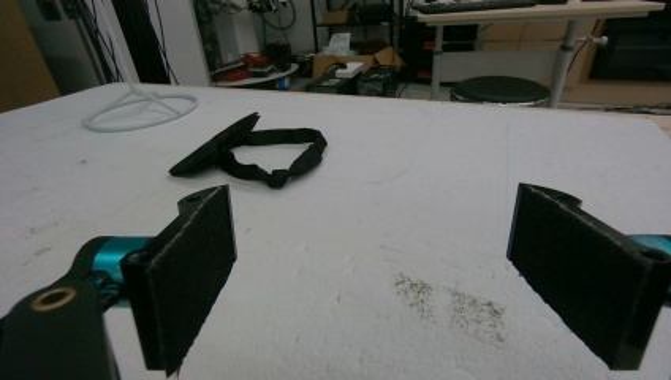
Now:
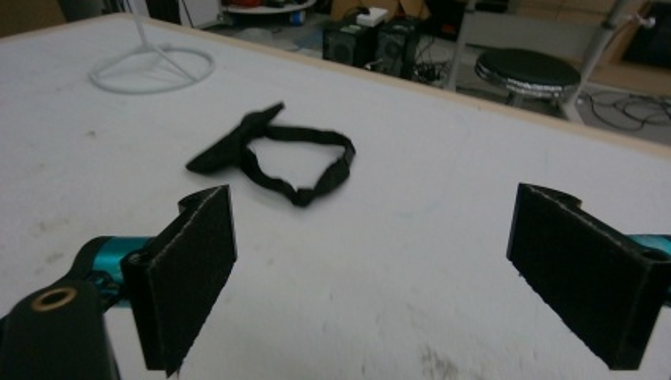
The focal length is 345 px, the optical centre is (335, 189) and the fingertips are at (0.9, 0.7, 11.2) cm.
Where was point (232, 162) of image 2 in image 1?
[212, 163]
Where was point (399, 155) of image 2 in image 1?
[369, 142]
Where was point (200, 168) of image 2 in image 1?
[181, 170]
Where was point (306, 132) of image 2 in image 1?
[279, 133]
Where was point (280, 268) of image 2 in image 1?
[258, 234]
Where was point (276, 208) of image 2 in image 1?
[253, 192]
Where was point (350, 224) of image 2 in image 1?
[323, 194]
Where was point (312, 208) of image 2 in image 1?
[287, 187]
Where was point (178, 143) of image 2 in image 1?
[162, 158]
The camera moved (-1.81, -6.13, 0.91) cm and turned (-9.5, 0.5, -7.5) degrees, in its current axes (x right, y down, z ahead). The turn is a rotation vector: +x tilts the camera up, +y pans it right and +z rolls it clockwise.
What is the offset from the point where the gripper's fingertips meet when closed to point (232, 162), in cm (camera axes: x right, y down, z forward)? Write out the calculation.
Same point in image 1: (212, 163)
Lens distortion: small
Corrected for the turn = (212, 163) rotated by (9.5, -0.5, 7.5) degrees = (213, 87)
Parallax in y = 87 - 162 = -75 px
Pixels from centre = 87 - 189 = -102 px
Depth = (focal length * move down - pixels from centre * move ahead) / parallax = (345 * (-6.13) - (-102) * 0.91) / (-75) = (-2114.85 - (-92.82)) / (-75) = -2022.03 / (-75) = 27.0 cm
Right of the camera = (x - centre x) * depth / focal length = (232 - 335) * 27.0 / 345 = -8.1 cm
Down from the camera = (y - centre y) * depth / focal length = (162 - 189) * 27.0 / 345 = -2.1 cm
From the fingertips = (right, down, depth) - fingertips = (-8.1, -2.1, 27.0) - (0.9, 0.7, 11.2) = (-9.0, -2.8, 15.8) cm
If I closed now, would that point be between the fingertips? no
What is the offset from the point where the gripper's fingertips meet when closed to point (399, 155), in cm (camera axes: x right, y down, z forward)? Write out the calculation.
Same point in image 1: (369, 142)
Lens distortion: small
Corrected for the turn = (369, 142) rotated by (9.5, -0.5, 7.5) degrees = (377, 87)
Parallax in y = 87 - 155 = -68 px
Pixels from centre = 87 - 189 = -102 px
Depth = (focal length * move down - pixels from centre * move ahead) / parallax = (345 * (-6.13) - (-102) * 0.91) / (-68) = (-2114.85 - (-92.82)) / (-68) = -2022.03 / (-68) = 29.7 cm
Right of the camera = (x - centre x) * depth / focal length = (399 - 335) * 29.7 / 345 = 5.5 cm
Down from the camera = (y - centre y) * depth / focal length = (155 - 189) * 29.7 / 345 = -2.9 cm
From the fingertips = (right, down, depth) - fingertips = (5.5, -2.9, 29.7) - (0.9, 0.7, 11.2) = (4.6, -3.6, 18.5) cm
If I closed now, would that point be between the fingertips? no
